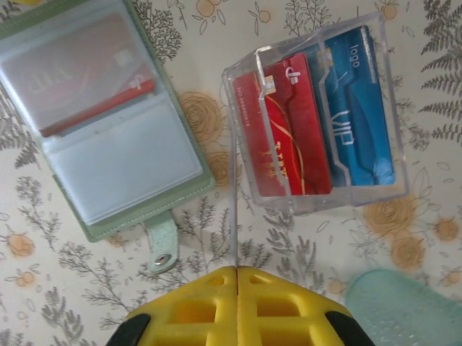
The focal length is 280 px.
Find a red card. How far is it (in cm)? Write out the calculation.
Location: (94, 72)
Edge pixels: (18, 100), (138, 48)
Span in the image = sqrt((138 - 18)^2 + (100 - 48)^2) = 131 px
True span ≈ 8.8 cm
Distance from the camera = focal length * true span / span in the image = 280 * 8.8 / 131 = 18.8 cm
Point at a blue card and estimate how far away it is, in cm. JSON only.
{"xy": [357, 108], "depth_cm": 16.3}
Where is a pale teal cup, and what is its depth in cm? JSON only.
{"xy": [404, 303], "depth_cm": 18.3}
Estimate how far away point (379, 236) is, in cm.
23.2
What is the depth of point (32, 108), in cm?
18.9
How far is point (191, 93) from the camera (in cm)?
20.4
